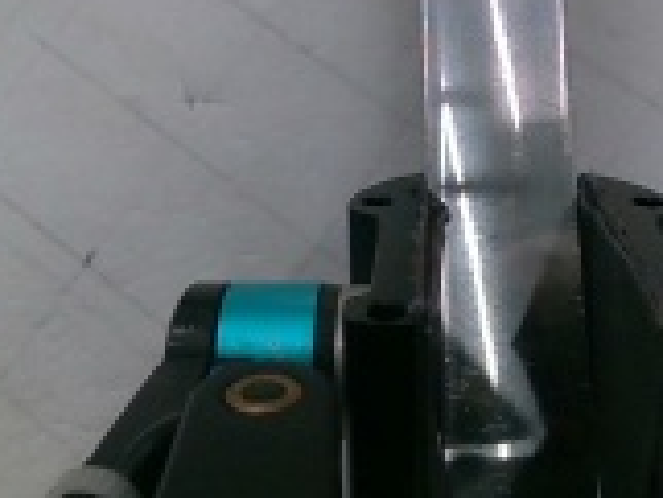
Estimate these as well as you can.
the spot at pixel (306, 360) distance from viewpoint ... 3.0 inches
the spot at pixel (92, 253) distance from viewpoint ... 4.7 inches
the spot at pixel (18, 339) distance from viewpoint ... 4.7 inches
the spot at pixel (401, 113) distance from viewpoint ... 4.5 inches
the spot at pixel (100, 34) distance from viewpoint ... 4.8 inches
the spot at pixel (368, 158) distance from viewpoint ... 4.5 inches
